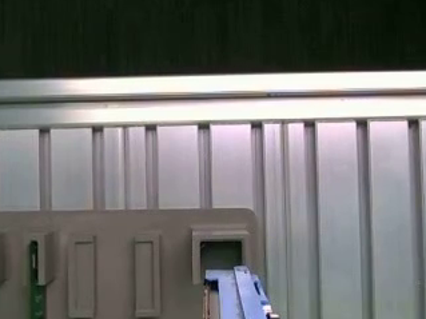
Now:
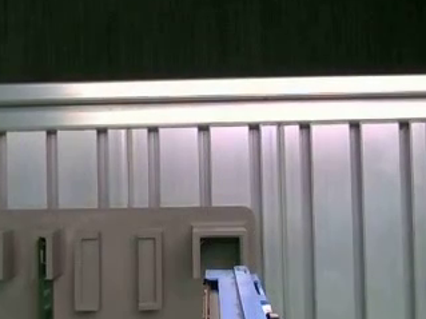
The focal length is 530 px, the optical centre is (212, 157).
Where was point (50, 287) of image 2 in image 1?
[42, 293]
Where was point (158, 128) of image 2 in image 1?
[156, 127]
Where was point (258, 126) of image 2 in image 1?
[261, 124]
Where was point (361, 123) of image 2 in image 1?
[368, 121]
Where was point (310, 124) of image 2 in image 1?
[315, 122]
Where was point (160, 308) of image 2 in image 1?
[159, 315]
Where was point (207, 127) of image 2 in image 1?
[208, 125]
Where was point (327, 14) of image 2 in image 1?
[329, 11]
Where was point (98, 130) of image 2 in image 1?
[93, 128]
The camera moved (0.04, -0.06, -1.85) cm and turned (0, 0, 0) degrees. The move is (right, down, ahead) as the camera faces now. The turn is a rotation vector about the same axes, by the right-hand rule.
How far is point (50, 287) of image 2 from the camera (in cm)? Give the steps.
Match in image 1: (42, 293)
Lens distortion: small
Without the rotation = (42, 293) rotated by (0, 0, 0) degrees = (42, 293)
Disparity in x = 42 - 50 = -8 px, too small to triangulate
Depth ≈ 39.2 cm
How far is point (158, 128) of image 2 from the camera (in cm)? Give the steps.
Match in image 1: (156, 127)
Lens distortion: small
Without the rotation = (156, 127) rotated by (0, 0, 0) degrees = (156, 127)
Disparity in x = 156 - 158 = -2 px, too small to triangulate
Depth ≈ 41.3 cm
